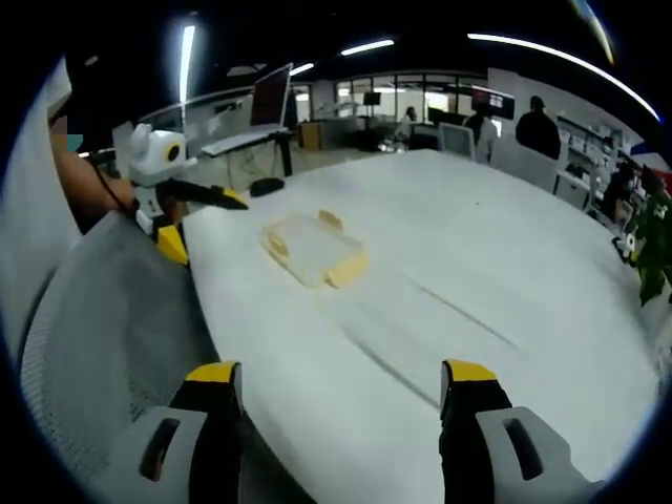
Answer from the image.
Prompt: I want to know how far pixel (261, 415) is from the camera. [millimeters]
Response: About 145 millimeters

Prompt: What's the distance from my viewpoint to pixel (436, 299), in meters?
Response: About 0.240 meters

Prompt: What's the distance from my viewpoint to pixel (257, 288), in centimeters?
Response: About 27.0 centimeters

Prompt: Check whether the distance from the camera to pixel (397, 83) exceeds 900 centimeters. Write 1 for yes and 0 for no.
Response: 0

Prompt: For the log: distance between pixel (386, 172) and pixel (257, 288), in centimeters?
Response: About 56.3 centimeters

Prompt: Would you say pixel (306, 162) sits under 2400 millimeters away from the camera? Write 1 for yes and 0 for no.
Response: 0

